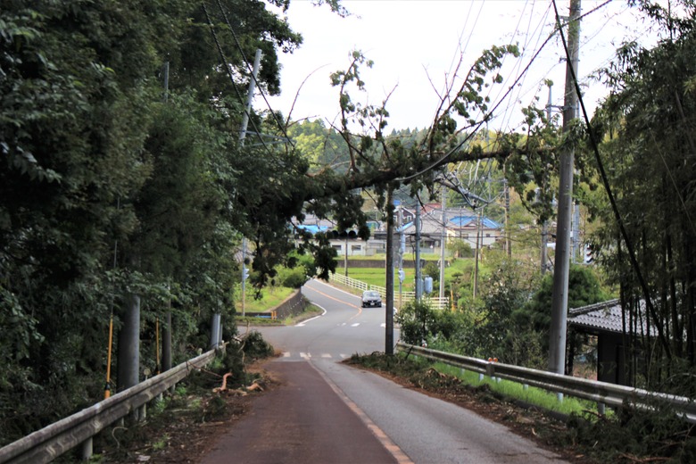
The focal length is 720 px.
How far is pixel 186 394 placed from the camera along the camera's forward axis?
50.2ft

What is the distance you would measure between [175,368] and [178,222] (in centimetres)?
551

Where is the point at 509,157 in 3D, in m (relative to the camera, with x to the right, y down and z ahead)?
(3.73, -1.71, 16.53)

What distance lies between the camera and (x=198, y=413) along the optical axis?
12344 millimetres

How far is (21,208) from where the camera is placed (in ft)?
19.6

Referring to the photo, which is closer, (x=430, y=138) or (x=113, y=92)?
(x=113, y=92)

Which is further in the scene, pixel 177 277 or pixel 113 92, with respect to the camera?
pixel 177 277

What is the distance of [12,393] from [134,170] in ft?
18.9

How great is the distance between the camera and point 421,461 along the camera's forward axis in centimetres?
793

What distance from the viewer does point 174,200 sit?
9500mm

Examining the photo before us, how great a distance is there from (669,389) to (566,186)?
6.16 m

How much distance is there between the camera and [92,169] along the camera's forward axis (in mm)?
5969

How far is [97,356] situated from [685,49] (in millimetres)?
11829

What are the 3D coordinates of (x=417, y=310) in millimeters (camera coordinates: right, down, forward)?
(2818, 3217, 29266)

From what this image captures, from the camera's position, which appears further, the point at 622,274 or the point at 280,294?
the point at 280,294

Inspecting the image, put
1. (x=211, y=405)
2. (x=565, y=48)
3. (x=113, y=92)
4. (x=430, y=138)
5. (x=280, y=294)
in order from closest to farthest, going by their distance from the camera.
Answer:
1. (x=113, y=92)
2. (x=565, y=48)
3. (x=211, y=405)
4. (x=430, y=138)
5. (x=280, y=294)

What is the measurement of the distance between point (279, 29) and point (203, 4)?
24.3 ft

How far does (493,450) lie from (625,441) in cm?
152

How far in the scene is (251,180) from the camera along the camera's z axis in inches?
637

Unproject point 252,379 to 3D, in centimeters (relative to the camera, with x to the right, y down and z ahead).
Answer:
(-247, 381, 1852)

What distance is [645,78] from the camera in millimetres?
8695

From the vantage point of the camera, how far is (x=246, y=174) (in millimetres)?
16281

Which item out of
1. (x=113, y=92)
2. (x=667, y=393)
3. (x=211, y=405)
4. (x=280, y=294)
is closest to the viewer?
(x=113, y=92)
